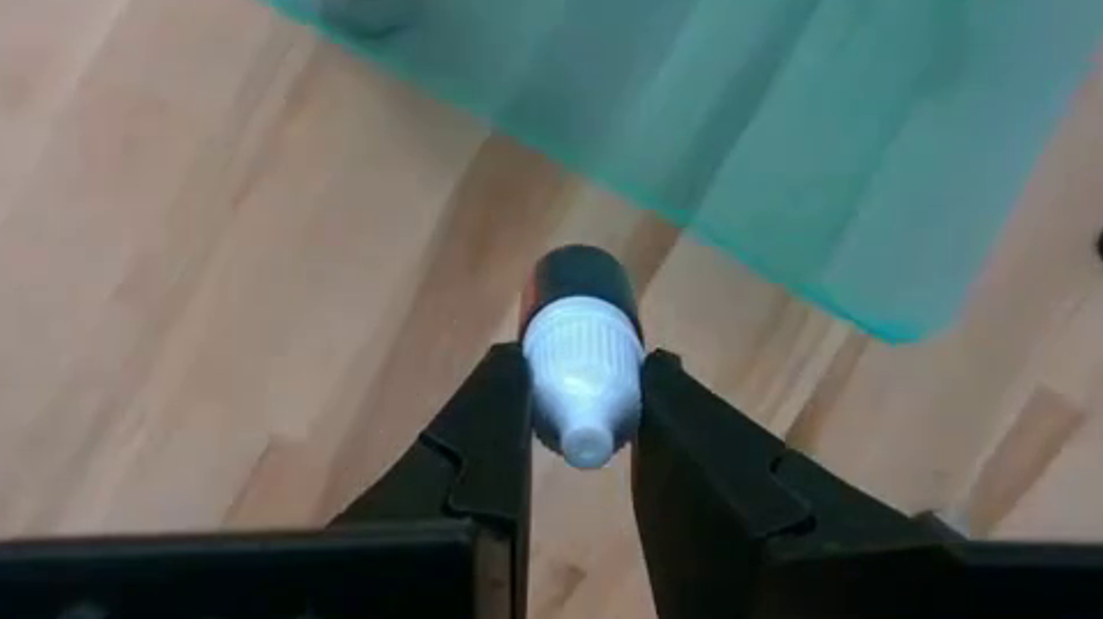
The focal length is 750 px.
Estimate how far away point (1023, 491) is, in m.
0.344
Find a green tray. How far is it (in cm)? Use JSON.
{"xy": [774, 26], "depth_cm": 29.5}
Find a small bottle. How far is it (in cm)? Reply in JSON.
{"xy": [581, 321], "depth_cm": 10.1}
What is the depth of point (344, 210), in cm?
28.3
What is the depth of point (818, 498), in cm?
6.4
